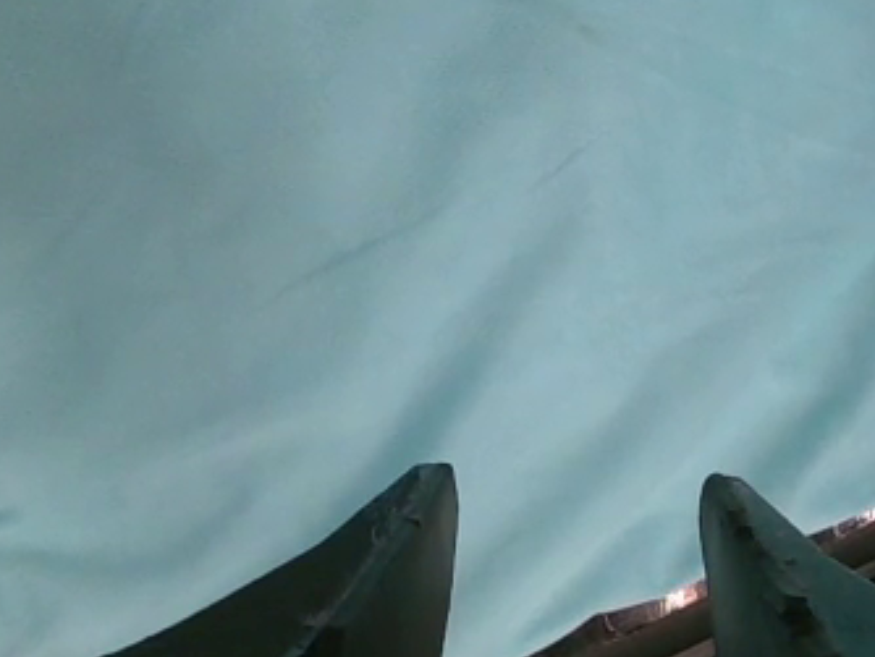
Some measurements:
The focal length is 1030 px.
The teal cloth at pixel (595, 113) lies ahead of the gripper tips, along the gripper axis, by 5 inches.
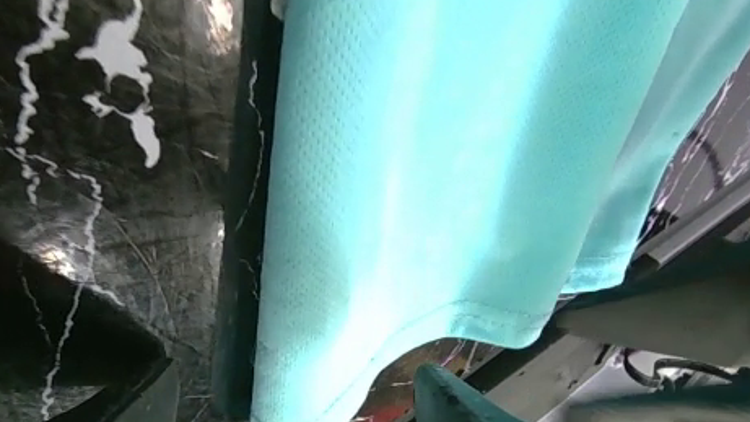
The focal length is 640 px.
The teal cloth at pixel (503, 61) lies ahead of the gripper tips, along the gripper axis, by 2 inches.
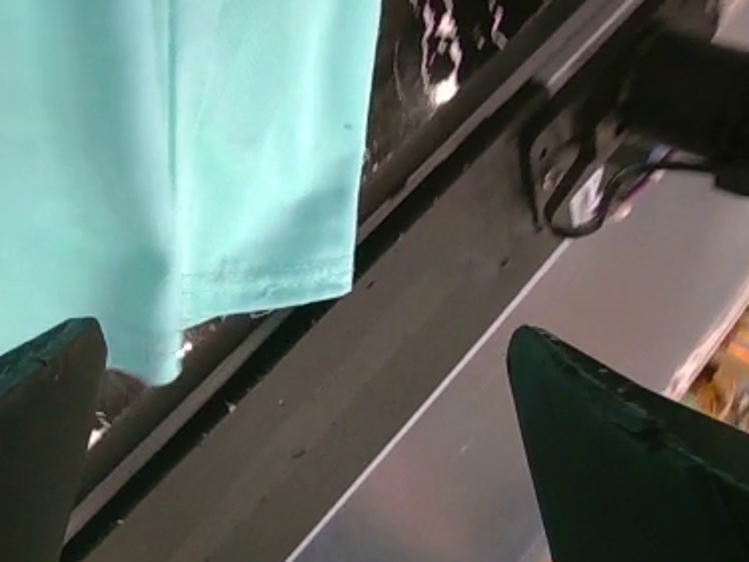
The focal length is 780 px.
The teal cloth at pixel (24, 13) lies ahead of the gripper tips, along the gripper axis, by 3 inches.
